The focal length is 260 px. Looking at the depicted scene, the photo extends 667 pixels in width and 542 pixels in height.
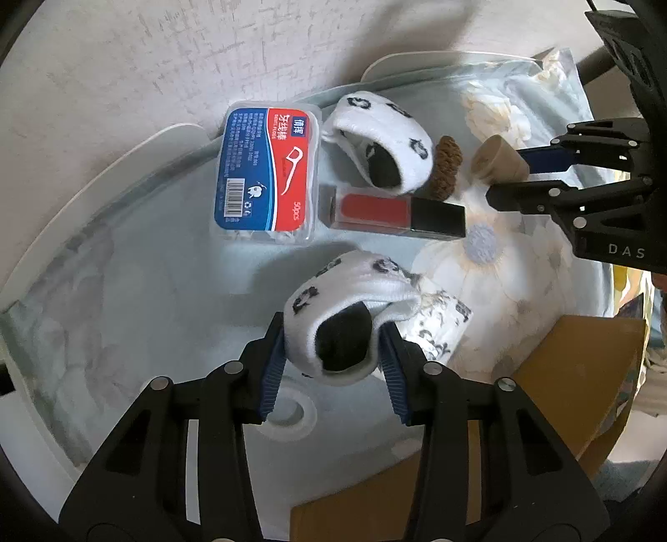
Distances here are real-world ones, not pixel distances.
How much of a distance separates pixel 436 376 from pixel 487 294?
87 millimetres

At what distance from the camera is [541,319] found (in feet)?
0.428

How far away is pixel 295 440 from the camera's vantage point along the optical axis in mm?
120

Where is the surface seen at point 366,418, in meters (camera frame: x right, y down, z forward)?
(0.019, 0.079, 0.125)

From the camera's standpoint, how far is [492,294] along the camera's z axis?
5.25 inches

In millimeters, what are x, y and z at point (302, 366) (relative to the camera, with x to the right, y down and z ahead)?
(-12, 39, 103)

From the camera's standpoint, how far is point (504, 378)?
0.069 m

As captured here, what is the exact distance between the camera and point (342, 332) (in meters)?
0.107

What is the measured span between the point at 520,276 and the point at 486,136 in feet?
0.393

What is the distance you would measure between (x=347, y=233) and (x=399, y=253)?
3.2 centimetres

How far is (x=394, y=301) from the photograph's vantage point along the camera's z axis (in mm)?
109

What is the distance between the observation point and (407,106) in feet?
0.529

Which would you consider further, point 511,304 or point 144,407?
point 511,304

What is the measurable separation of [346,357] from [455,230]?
3.44 inches

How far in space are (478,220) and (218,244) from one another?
6.12 inches

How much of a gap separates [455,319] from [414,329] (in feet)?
0.086

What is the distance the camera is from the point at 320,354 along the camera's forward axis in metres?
0.106

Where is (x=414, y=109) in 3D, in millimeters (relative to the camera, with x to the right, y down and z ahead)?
(65, -129, 162)

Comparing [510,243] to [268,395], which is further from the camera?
[510,243]

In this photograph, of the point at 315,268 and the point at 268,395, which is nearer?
the point at 268,395

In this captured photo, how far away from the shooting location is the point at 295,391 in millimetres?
125
